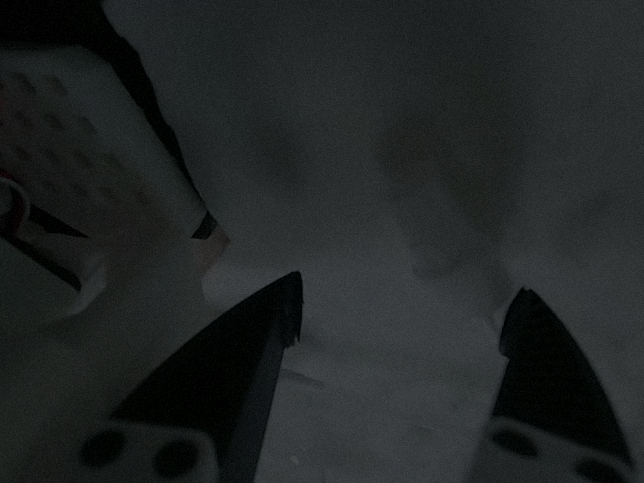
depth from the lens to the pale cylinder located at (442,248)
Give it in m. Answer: around 0.14 m
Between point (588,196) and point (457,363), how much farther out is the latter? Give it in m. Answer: around 0.03 m
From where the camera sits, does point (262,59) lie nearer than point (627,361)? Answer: yes
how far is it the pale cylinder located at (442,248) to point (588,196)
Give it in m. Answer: around 0.04 m
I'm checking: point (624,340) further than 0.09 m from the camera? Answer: yes
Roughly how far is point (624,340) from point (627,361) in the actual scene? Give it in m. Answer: around 0.01 m
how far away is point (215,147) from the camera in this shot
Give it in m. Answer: around 0.14 m
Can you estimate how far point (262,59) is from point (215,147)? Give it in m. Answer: around 0.03 m
